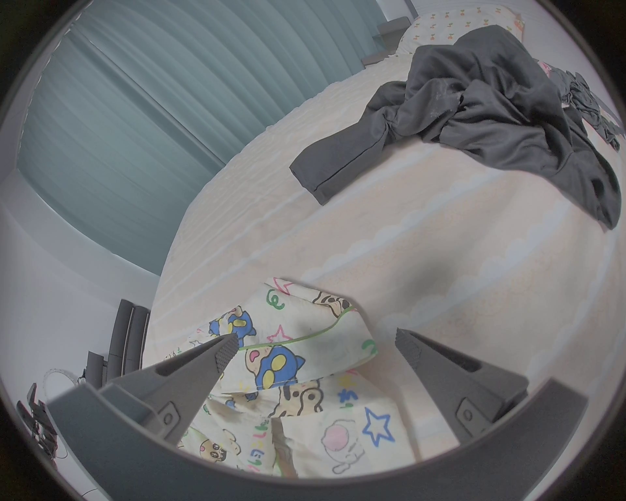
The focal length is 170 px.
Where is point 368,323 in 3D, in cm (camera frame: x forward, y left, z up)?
(12.2, -4.4, -5.7)

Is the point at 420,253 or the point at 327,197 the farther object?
the point at 327,197

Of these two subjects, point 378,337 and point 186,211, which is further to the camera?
point 186,211

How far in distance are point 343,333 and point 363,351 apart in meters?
0.021

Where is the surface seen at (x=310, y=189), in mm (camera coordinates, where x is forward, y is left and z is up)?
(207, 3, 78)

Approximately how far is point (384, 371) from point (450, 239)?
113mm

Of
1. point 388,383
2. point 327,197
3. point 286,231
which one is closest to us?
point 388,383

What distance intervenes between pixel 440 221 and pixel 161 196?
174.9cm

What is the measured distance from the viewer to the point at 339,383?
3.62 inches

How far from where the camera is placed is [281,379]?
104 mm

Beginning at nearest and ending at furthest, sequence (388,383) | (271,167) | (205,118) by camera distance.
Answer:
(388,383), (271,167), (205,118)

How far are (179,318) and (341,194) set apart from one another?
425mm

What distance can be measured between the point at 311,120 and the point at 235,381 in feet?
1.998

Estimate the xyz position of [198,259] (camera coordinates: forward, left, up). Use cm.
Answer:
(38.7, 29.6, -2.1)

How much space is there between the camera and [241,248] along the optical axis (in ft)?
0.924

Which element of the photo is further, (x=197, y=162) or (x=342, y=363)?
(x=197, y=162)

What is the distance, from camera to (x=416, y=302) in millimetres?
109

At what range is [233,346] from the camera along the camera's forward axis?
8.1 cm

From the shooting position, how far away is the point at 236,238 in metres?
0.310

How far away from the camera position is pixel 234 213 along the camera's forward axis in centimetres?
38.1

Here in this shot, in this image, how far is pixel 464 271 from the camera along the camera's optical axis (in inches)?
3.84

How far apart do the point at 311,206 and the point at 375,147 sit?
112 millimetres

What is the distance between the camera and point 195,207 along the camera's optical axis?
796 millimetres
